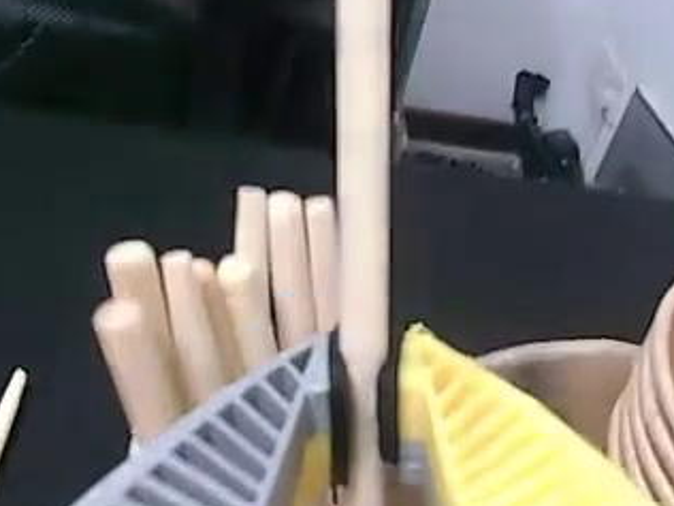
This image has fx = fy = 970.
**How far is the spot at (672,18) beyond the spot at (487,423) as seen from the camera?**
roughly 134.5 cm

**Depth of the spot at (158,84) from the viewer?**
roughly 71.9 cm

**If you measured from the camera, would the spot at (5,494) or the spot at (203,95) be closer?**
the spot at (5,494)

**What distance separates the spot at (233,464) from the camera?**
roughly 10.3 cm

